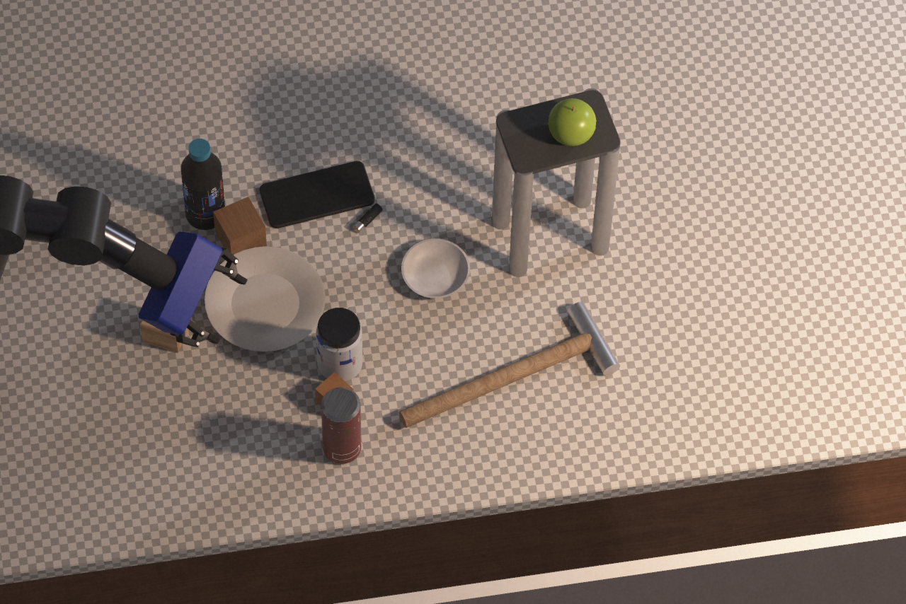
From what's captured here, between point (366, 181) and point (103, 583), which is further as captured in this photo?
point (103, 583)

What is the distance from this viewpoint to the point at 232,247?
4.895m

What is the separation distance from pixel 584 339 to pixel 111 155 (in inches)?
29.30

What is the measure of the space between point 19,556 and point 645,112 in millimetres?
1125

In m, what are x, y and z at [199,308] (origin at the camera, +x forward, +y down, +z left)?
(4.887, 0.009, 0.357)

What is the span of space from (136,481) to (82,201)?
21.53 inches

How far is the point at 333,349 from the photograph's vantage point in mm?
4751

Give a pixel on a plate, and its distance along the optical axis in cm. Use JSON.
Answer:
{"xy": [266, 300], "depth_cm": 489.1}

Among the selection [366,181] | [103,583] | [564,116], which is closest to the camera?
[564,116]

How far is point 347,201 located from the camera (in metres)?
4.967

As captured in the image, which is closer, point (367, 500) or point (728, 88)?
point (367, 500)

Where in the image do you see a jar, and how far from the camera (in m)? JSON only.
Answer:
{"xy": [339, 344], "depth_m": 4.737}

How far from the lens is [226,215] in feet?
16.071

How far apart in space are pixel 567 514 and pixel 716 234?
865 millimetres

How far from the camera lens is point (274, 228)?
4.951m

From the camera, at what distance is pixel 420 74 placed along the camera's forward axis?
5.084 metres

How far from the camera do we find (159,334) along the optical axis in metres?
4.822

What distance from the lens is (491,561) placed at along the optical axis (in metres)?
5.633

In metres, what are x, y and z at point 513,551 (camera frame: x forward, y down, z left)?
(5.642, 0.405, -0.098)
